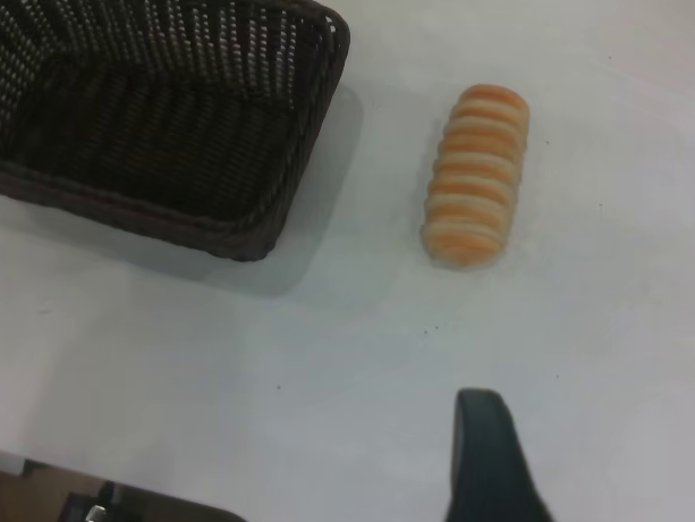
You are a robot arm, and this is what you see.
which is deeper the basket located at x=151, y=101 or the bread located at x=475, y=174 Ranking the basket located at x=151, y=101 and the bread located at x=475, y=174 by depth, the farther comes out as the basket.
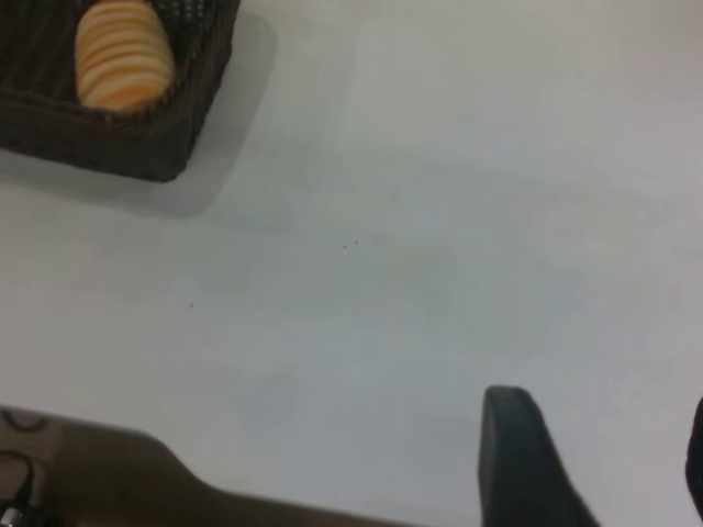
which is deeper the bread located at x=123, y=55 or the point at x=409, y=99 Ranking the bread located at x=123, y=55 and the point at x=409, y=99 by depth, the farther comes out as the point at x=409, y=99.
